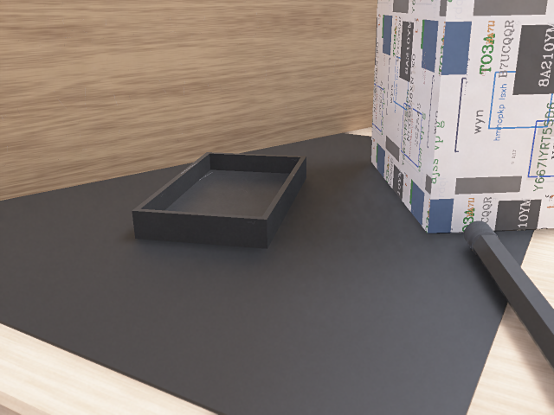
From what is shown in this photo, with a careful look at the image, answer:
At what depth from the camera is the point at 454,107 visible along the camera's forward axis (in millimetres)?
210

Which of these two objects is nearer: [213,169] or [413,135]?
[413,135]

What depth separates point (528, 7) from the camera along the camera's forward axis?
0.651 feet

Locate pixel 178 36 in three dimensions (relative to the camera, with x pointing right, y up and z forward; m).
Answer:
(-0.055, 0.095, 0.308)

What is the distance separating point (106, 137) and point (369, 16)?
20.3 centimetres

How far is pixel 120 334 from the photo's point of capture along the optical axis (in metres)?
0.164

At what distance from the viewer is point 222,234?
220 mm

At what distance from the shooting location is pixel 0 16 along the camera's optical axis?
0.837ft

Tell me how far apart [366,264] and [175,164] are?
0.163 metres

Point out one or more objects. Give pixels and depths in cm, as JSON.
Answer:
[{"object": "tray", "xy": [223, 194], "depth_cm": 27.0}]

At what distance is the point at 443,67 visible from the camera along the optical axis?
0.204 metres

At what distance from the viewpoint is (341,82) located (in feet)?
1.274

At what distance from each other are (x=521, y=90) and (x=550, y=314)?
0.095m

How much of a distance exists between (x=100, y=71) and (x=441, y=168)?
0.181 meters

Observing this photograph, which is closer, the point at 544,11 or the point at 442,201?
the point at 544,11

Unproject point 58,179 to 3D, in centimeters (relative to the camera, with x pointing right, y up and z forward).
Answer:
(-11.5, 1.5, 29.1)

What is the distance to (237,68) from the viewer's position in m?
0.336

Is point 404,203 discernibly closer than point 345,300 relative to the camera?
No
